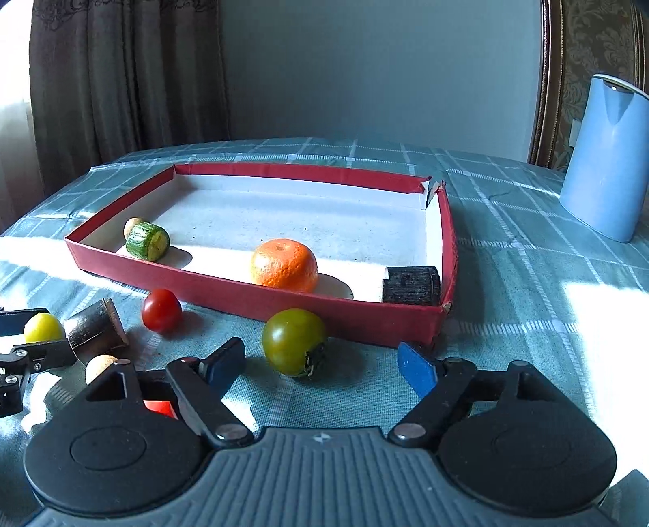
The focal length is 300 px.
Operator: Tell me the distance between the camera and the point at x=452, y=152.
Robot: 0.531 metres
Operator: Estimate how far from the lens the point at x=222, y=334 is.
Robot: 0.178 metres
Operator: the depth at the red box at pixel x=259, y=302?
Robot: 0.169 metres
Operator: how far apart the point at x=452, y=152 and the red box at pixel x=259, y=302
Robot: 0.531 metres
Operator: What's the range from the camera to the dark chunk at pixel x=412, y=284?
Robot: 0.161 metres
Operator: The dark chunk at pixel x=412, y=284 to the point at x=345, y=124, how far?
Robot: 1.049 metres
